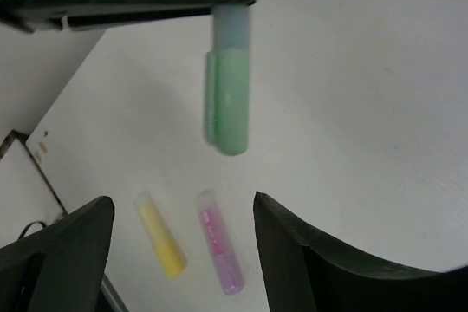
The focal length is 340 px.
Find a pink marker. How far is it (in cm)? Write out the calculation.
Pixel: (224, 259)
Endpoints: (202, 192), (235, 292)
Span in pixels = √((235 - 202)² + (292 - 192)²) = 105 px
True span ≈ 12.1 cm
Depth = focal length × true span / span in pixels = 340 × 12.1 / 105 = 39.2 cm
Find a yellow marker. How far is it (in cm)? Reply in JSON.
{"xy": [169, 253], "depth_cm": 42.0}
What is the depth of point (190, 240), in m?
0.42
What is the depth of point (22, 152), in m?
0.61
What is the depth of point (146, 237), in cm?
45.6
